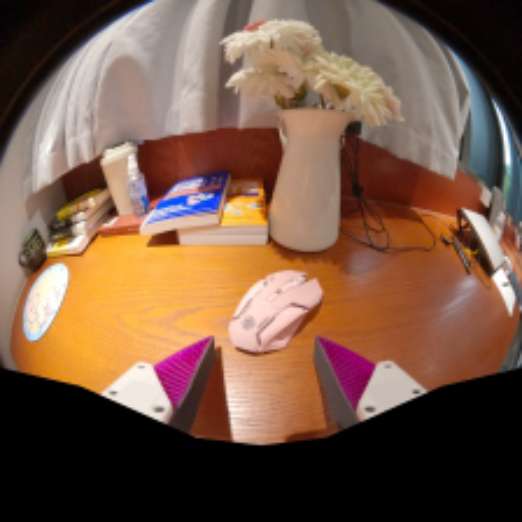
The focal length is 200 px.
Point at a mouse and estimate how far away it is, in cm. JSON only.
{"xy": [273, 306], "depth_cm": 19.9}
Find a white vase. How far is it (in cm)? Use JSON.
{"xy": [306, 208], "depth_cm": 28.0}
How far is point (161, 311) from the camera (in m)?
0.232
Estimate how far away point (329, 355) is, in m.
0.120
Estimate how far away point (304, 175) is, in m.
0.258
